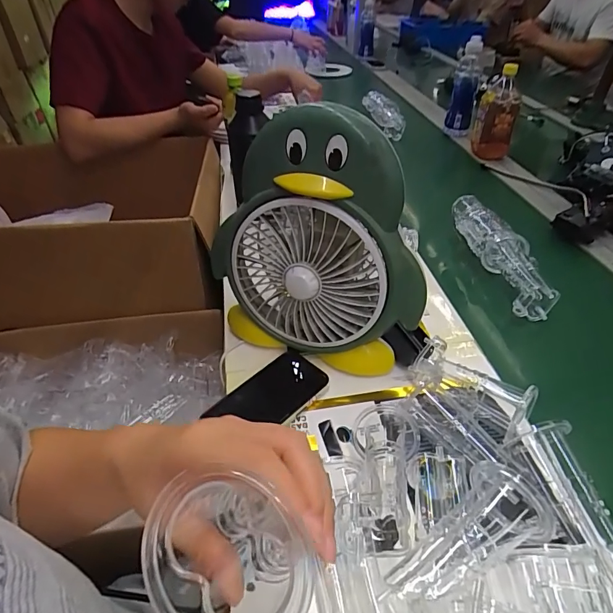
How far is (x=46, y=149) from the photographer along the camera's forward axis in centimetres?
101.2

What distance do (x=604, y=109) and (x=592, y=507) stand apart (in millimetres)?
1185

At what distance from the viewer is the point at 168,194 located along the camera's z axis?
3.425 ft

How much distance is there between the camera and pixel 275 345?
55.2cm

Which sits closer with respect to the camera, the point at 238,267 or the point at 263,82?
the point at 238,267

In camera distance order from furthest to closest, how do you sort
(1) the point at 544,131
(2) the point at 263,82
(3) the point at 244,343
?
(2) the point at 263,82
(1) the point at 544,131
(3) the point at 244,343

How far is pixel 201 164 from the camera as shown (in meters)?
1.04

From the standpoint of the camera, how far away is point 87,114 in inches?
38.14

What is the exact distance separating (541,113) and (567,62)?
0.71 metres

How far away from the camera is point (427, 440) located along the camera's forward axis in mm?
447

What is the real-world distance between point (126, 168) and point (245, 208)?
0.72 metres

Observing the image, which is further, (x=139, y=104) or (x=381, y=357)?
(x=139, y=104)

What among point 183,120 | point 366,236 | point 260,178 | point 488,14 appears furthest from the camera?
point 488,14

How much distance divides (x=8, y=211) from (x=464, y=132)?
1187mm

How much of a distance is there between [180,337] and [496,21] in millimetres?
2307

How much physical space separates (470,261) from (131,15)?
42.49 inches

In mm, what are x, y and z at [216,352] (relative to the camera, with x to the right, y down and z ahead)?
(-182, 93, 844)

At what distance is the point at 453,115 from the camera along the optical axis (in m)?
1.12

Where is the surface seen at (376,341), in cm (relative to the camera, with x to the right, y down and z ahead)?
(8.6, 4.3, 51.7)

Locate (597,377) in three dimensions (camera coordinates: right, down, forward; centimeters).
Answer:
(53.7, 13.2, 77.1)

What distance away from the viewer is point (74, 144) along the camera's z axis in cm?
99.3

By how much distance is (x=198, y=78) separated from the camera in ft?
4.28
